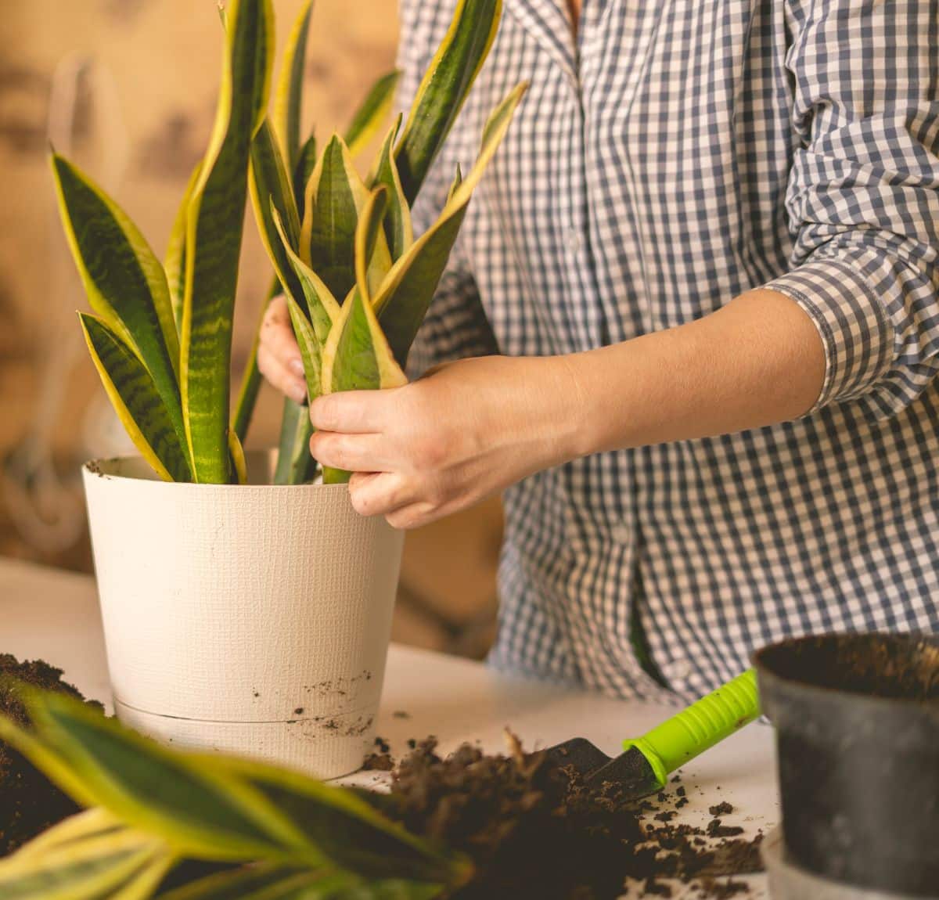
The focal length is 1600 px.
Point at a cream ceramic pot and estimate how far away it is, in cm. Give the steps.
Location: (243, 612)
Edge pixels: (83, 473), (372, 721)
Size in pixels = √((372 − 83)² + (721 − 473)²) = 381 px
Actual size ≈ 21.0 cm
Depth = focal length × actual size ÷ size in pixels = 1600 × 21.0 ÷ 381 = 88.2 cm
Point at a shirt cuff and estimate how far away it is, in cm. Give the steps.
Location: (841, 324)
Edge pixels: (817, 258), (865, 392)
Size in pixels = √((865 − 817)² + (392 − 258)²) = 142 px
Actual size ≈ 8.2 cm
Depth = focal length × actual size ÷ size in pixels = 1600 × 8.2 ÷ 142 = 92.4 cm
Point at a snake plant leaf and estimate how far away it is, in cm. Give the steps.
Location: (121, 280)
Edge pixels: (53, 153), (183, 441)
Size in pixels = √((183 − 53)² + (441 − 153)²) = 316 px
Actual size ≈ 17.3 cm
Depth = focal length × actual size ÷ size in pixels = 1600 × 17.3 ÷ 316 = 87.6 cm
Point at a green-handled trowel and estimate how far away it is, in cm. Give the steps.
Location: (665, 740)
Edge pixels: (581, 776), (759, 699)
Size in pixels = √((759 − 581)² + (776 − 699)²) = 194 px
Actual size ≈ 10.9 cm
Depth = focal length × actual size ÷ size in pixels = 1600 × 10.9 ÷ 194 = 89.9 cm
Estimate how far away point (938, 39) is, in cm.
97.0
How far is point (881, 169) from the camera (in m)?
0.959
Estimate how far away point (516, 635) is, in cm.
130.9
